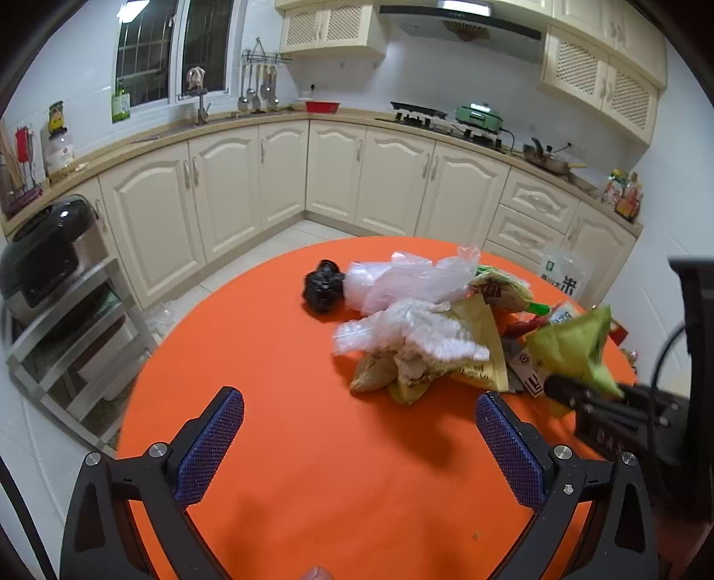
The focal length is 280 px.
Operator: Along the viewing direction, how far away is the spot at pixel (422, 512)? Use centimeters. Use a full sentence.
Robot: Measured from the camera, the spot at pixel (422, 512) is 15.6cm away.
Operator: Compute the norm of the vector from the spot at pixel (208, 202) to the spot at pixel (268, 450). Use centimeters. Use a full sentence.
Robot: The straight-line distance between the spot at pixel (208, 202) and the spot at pixel (268, 450) is 137.7cm.
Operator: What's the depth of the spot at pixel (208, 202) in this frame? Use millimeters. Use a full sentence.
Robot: From where the picture was taken, the spot at pixel (208, 202) is about 1190mm away.
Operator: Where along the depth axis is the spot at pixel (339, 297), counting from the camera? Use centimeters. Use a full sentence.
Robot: The estimated depth of the spot at pixel (339, 297) from the camera is 29.9cm.
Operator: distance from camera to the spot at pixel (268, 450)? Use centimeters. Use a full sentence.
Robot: The distance from the camera to the spot at pixel (268, 450) is 18.0cm.
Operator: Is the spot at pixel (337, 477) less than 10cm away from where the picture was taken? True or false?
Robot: False
